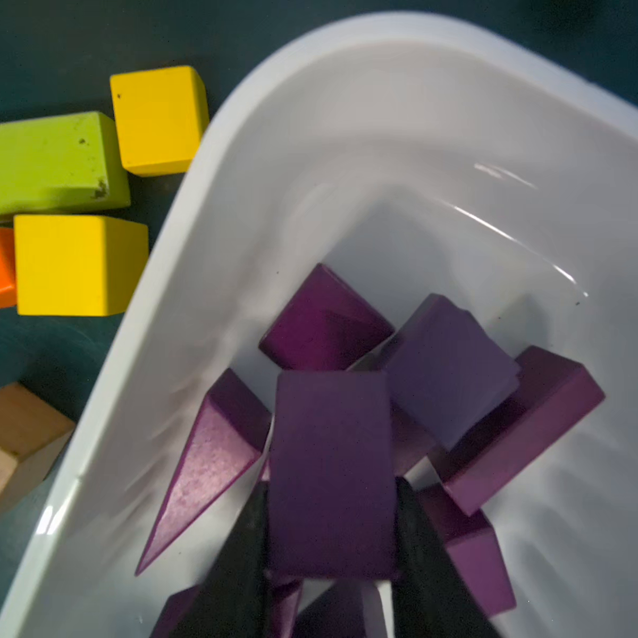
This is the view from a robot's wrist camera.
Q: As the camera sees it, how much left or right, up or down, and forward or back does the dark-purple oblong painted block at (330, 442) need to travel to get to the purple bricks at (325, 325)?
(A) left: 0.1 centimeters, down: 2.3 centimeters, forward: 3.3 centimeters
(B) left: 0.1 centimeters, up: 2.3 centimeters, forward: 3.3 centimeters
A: B
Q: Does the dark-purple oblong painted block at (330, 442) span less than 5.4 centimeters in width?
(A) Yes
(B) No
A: A
